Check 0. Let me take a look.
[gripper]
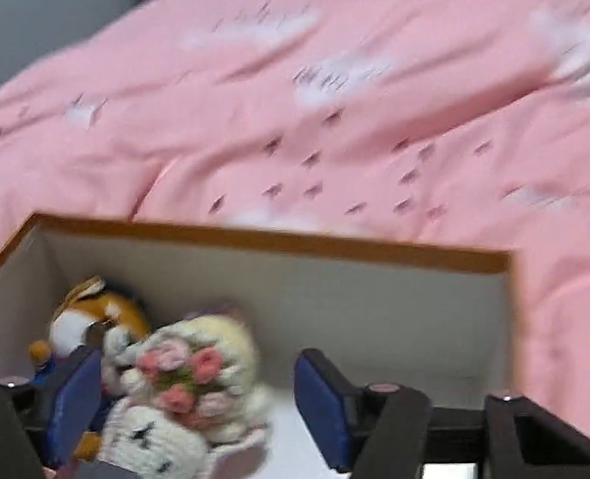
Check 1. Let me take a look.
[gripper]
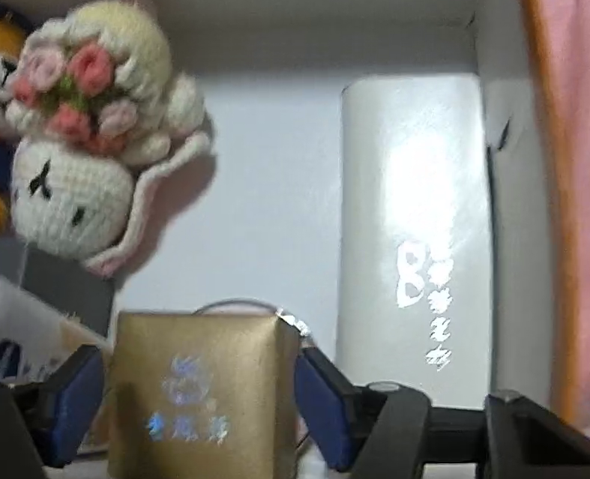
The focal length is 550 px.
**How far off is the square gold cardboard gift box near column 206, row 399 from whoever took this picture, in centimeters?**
17.7 cm

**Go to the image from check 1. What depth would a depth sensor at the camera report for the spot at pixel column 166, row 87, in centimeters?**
23.5 cm

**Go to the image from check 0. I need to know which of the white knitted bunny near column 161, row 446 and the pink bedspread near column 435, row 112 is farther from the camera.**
the pink bedspread

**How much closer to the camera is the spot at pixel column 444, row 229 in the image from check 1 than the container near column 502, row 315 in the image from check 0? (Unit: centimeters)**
9.5 cm

